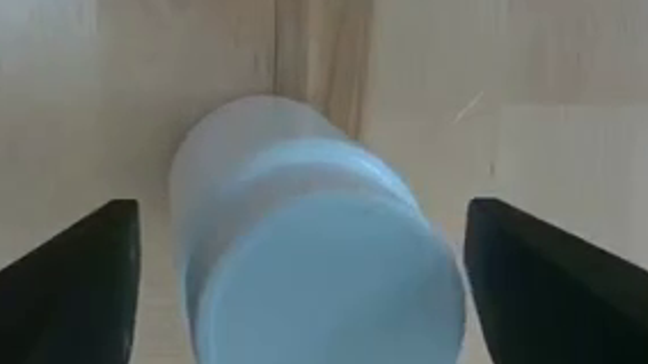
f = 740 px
1. Give me the range from the camera to the spot at pixel (x=85, y=58).
6.0 in
2. Estimate the camera's range to the spot at pixel (x=591, y=204).
7.3 in
3. Give an estimate of the distance between the spot at pixel (x=154, y=97) and the spot at pixel (x=591, y=204).
4.2 in
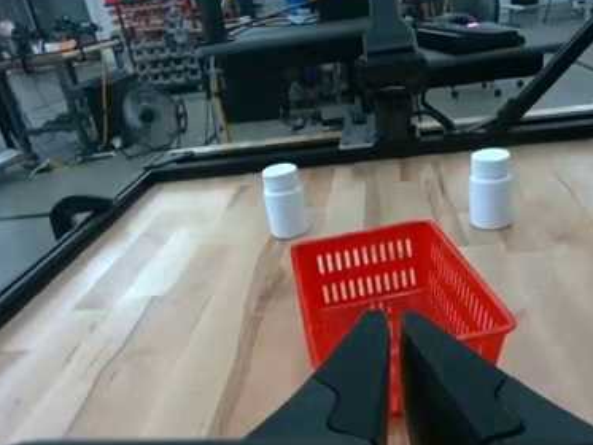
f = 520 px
4. Give me the range from the camera to the spot at pixel (x=409, y=323).
3.7 in
5. Estimate the camera's range to the spot at pixel (x=291, y=277).
19.2 in
6. Give an estimate of the distance between the spot at pixel (x=48, y=110) and the spot at pixel (x=248, y=250).
150.7 in
